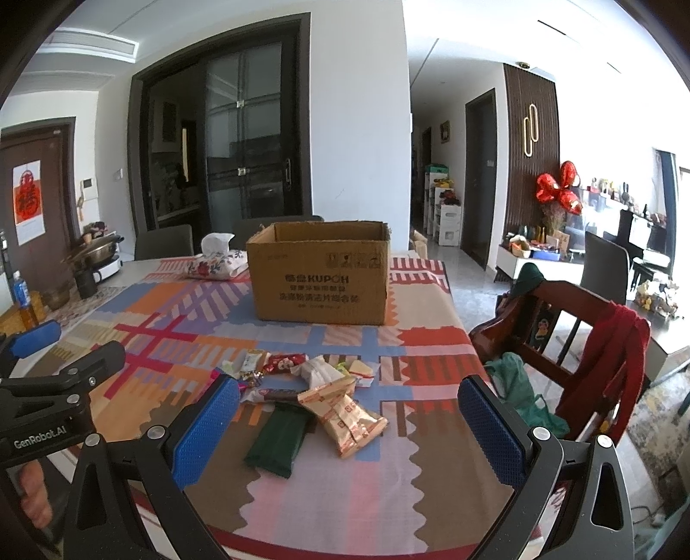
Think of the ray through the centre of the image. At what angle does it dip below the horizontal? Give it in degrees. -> 23°
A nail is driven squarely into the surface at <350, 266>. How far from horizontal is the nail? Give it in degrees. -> 1°
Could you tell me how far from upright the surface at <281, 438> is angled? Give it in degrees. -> 87°
